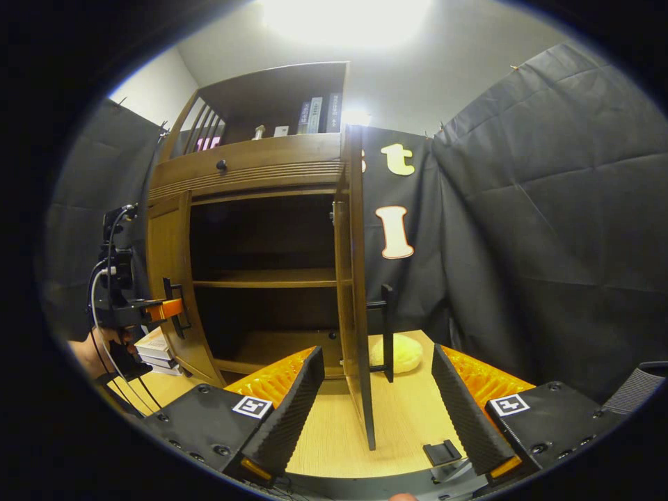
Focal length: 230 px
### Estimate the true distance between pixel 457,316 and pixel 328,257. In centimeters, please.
~74.0 centimeters.

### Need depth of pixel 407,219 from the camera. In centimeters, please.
~125.5 centimeters.

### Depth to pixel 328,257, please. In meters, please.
~0.857 meters.

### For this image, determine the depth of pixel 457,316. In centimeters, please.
~96.7 centimeters.

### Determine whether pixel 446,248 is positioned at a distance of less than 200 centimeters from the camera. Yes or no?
Yes.

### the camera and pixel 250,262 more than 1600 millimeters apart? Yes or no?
No.

